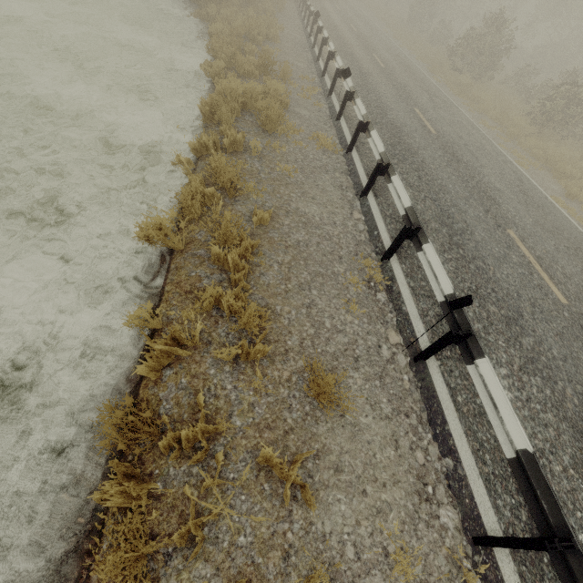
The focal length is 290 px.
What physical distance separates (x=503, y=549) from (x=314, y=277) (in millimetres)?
3841

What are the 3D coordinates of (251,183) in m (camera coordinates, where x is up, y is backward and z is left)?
(2.11, -5.71, 0.78)

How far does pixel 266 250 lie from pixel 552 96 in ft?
62.3

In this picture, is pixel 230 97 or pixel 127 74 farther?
pixel 127 74

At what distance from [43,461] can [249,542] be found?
2199 millimetres

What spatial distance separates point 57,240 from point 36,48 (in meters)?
7.94

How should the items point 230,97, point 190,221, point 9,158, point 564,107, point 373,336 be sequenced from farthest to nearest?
point 564,107 → point 230,97 → point 9,158 → point 190,221 → point 373,336

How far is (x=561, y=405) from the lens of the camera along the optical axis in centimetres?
420

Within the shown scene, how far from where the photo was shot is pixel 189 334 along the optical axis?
3.69 m

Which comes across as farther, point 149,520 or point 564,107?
point 564,107

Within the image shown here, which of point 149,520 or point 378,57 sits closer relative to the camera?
point 149,520

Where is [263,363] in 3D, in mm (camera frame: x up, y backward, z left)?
(-911, -3668, 350)

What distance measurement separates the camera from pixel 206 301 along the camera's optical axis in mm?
3551

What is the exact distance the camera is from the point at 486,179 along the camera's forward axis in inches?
351

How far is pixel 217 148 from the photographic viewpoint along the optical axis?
6.46 m

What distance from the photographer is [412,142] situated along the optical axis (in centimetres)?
921

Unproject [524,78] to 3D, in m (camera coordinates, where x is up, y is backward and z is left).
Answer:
(15.14, -20.75, -16.57)

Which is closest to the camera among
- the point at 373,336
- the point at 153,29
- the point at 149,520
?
the point at 149,520

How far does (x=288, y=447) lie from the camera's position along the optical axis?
315 cm

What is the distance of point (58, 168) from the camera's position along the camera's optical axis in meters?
5.57

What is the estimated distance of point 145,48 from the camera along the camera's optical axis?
32.8 feet

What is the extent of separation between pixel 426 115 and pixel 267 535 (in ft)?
45.7

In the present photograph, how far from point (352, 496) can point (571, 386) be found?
13.1 ft
